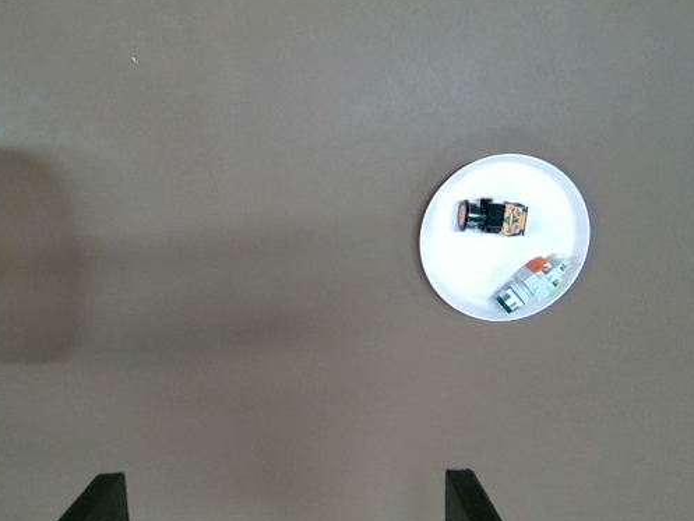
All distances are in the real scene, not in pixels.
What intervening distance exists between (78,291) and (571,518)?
0.68 metres

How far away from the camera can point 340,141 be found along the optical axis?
23.47 inches

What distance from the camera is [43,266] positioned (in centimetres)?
61.8

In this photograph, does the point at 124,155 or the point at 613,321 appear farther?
the point at 613,321

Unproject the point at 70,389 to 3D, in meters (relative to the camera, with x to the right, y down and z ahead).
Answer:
(-0.345, 0.160, 0.648)

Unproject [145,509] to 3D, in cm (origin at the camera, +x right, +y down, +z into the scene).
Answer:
(-26.5, 32.7, 68.2)

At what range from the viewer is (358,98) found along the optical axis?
0.59m

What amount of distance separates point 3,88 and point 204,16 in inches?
9.36

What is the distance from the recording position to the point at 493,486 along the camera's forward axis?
0.68 meters

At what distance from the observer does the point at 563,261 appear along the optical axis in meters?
0.60

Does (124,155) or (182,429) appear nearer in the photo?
(124,155)

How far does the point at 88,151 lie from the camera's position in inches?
23.39

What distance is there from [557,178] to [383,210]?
189 mm

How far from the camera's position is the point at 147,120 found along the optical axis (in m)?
0.59

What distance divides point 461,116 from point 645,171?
0.21 metres

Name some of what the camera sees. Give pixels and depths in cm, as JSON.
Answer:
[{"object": "plate", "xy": [458, 281], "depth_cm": 62.3}, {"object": "switch", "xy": [482, 214], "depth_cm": 58.9}]

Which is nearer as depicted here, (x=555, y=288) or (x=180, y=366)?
(x=555, y=288)

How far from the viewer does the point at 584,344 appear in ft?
2.11
